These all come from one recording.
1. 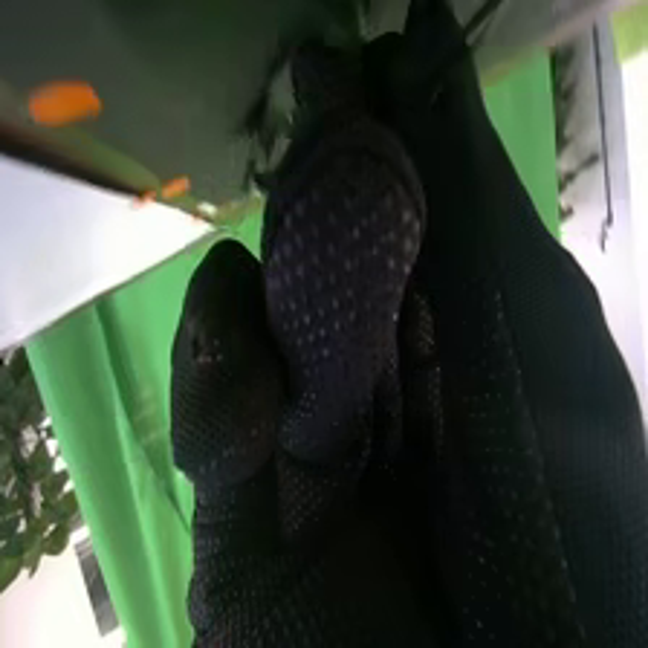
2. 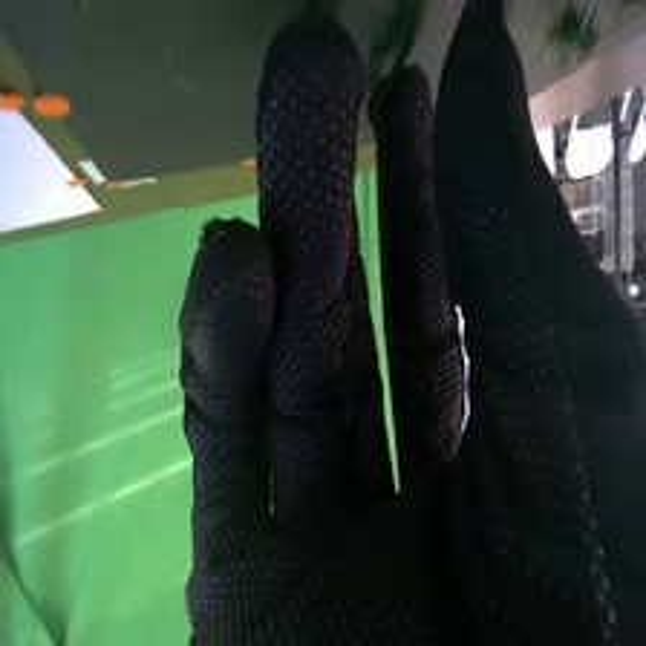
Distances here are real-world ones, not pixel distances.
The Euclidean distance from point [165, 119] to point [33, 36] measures 7.1cm.
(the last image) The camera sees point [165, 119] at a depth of 18.5cm.
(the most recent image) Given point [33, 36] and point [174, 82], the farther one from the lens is point [174, 82].
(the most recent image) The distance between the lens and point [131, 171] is 23.2cm.
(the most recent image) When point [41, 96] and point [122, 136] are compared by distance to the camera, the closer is point [41, 96].
